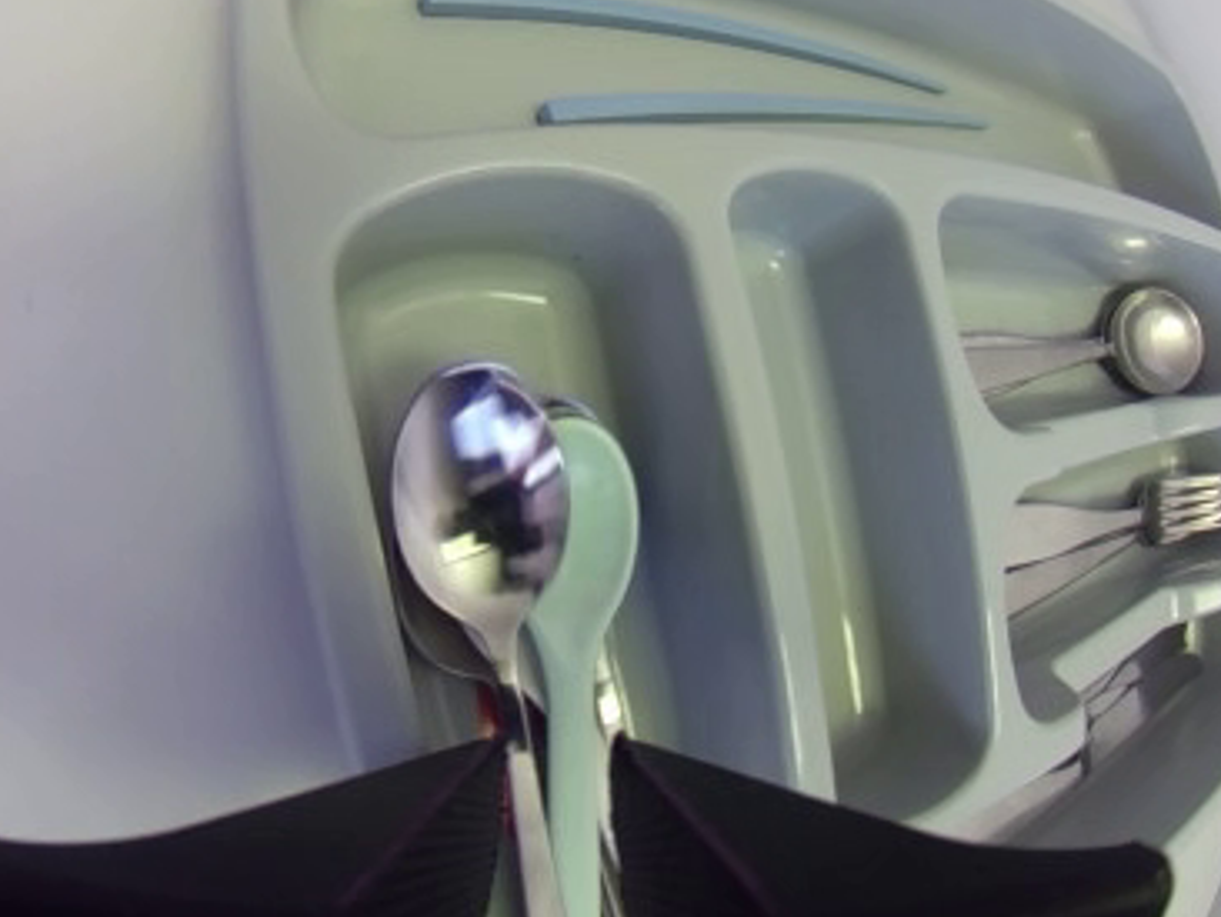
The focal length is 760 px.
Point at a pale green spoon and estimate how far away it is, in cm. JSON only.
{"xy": [578, 598], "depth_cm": 11.7}
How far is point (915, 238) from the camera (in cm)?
12.8
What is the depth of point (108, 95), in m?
0.114
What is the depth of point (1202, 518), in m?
0.233
